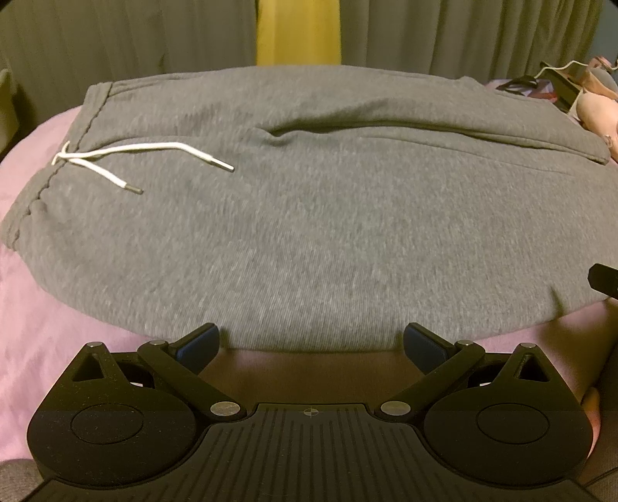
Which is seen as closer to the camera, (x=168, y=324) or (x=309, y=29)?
(x=168, y=324)

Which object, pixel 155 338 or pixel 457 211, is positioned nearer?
pixel 155 338

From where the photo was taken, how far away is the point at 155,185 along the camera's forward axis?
234 millimetres

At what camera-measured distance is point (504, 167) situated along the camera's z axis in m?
0.28

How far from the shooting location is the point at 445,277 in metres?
0.20

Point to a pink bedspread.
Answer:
(46,309)

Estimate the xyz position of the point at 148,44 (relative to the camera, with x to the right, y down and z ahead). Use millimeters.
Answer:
(-634, -841, 760)

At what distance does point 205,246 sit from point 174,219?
0.143ft

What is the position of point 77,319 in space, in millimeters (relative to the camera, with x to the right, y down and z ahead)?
(-182, 48, 167)

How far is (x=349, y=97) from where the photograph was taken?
0.27m

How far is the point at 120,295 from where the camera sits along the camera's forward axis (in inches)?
6.82

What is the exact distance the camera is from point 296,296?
18.4 cm

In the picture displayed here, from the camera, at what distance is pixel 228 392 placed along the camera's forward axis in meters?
0.16

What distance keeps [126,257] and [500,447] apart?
0.804ft

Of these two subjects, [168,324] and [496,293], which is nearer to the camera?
[168,324]

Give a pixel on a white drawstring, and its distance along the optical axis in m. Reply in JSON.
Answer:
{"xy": [129, 148], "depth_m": 0.244}

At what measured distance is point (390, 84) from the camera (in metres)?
0.36

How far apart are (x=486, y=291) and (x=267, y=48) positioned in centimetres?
108.7

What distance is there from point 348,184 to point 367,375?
15.8 cm
